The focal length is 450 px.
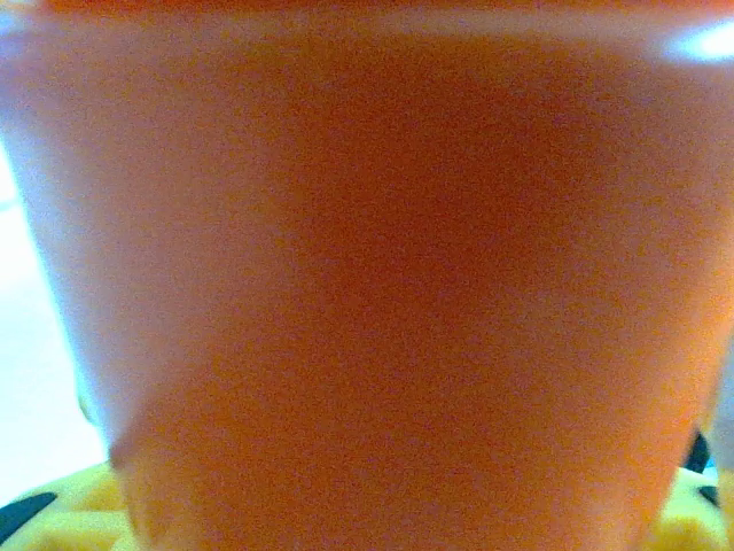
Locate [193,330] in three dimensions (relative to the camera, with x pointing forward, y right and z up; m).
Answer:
(0.053, -0.020, -0.006)

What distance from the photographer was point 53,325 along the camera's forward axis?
0.43 metres

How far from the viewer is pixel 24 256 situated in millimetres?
496

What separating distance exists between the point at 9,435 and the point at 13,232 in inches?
11.87

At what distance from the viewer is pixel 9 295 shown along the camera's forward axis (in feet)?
1.45

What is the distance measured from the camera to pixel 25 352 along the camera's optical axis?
15.47 inches

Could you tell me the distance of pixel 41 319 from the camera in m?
0.43

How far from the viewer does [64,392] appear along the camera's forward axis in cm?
37.2

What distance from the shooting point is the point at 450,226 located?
0.05m

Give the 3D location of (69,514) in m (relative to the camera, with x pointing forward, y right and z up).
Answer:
(0.058, -0.039, -0.031)

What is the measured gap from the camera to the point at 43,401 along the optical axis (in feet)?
1.18

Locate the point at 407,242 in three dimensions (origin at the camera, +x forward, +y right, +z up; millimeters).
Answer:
(49, 4, 3)

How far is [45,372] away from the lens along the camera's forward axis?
15.02 inches
